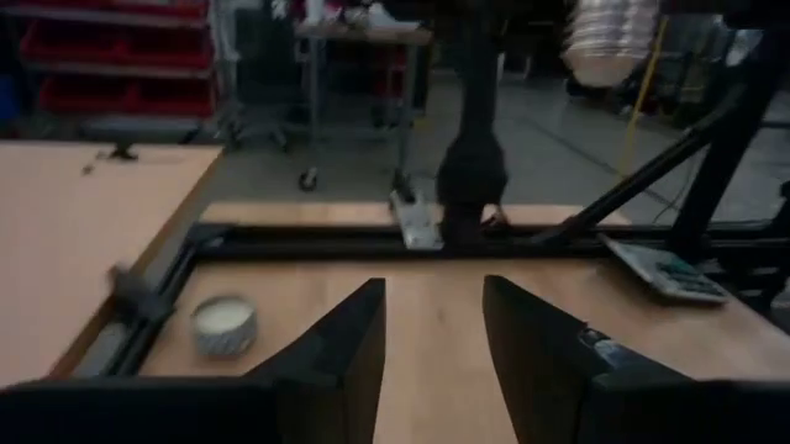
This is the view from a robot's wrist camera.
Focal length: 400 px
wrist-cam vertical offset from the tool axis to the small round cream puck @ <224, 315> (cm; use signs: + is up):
-18.6
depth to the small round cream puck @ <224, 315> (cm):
43.7
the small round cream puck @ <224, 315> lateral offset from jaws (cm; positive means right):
-20.2
